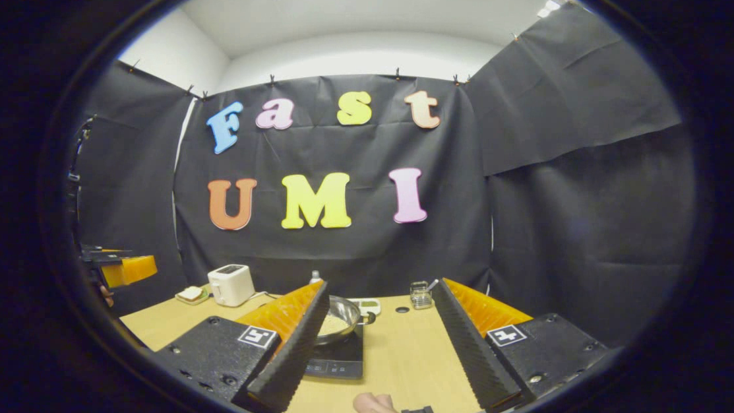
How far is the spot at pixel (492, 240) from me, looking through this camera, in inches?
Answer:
38.0 inches
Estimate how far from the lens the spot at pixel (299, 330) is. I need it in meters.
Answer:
0.088 meters
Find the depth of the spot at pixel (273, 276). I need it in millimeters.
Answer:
1003 millimeters
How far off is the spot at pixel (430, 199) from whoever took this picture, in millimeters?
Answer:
1051 millimeters
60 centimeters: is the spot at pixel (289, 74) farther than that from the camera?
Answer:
yes
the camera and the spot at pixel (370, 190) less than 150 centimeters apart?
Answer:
yes
